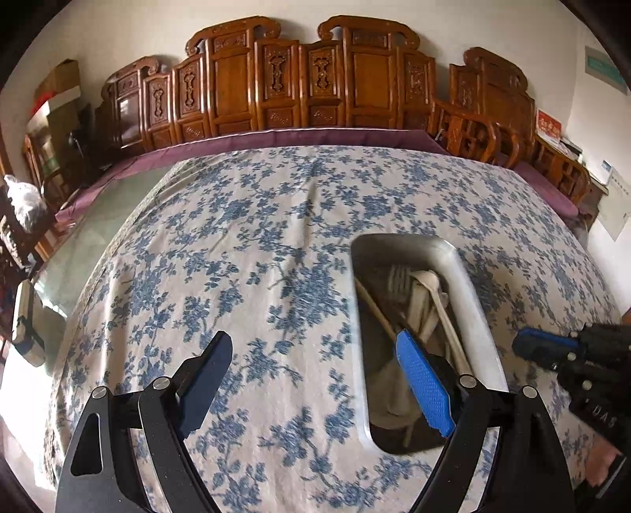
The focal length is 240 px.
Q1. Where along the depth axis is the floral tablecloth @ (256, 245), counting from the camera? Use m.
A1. 0.324

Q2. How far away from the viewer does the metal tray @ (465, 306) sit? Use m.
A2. 0.210

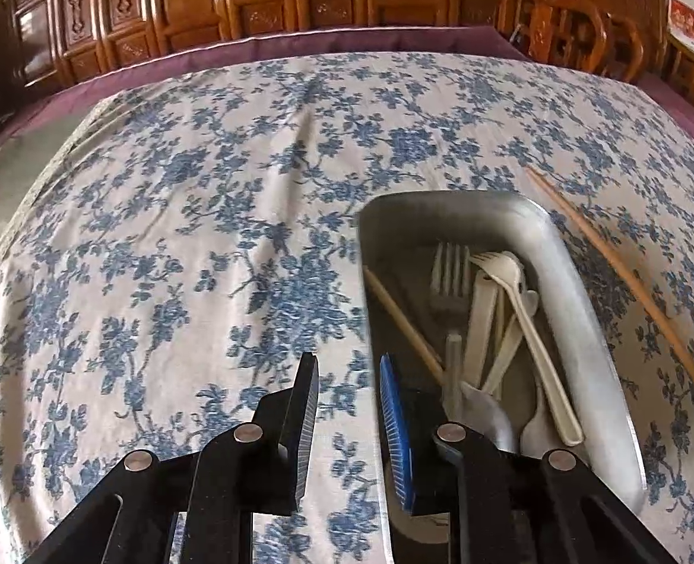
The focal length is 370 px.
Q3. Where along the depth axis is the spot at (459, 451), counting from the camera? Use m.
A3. 0.072

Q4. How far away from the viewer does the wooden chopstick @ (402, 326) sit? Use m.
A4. 0.190

